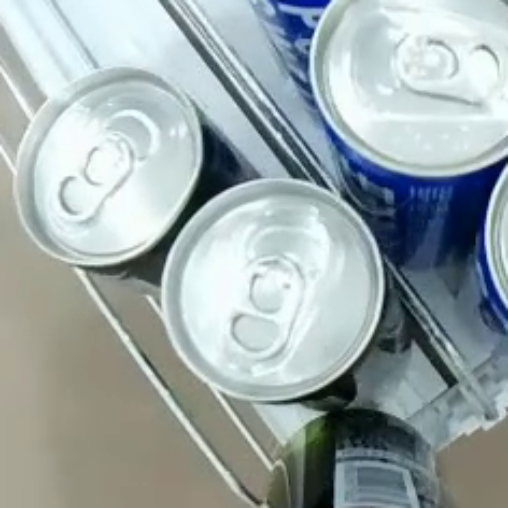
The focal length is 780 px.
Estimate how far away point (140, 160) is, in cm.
18.1
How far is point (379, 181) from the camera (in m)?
0.172
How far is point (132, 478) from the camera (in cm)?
30.9
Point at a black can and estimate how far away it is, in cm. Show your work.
Pixel: (119, 158)
Endpoints: (49, 255), (186, 97)
Size in the image = √((186 − 49)² + (255 − 97)²) = 209 px
Real size ≈ 5.2 cm
Depth = focal length × real size / size in the image = 780 × 5.2 / 209 = 19.4 cm
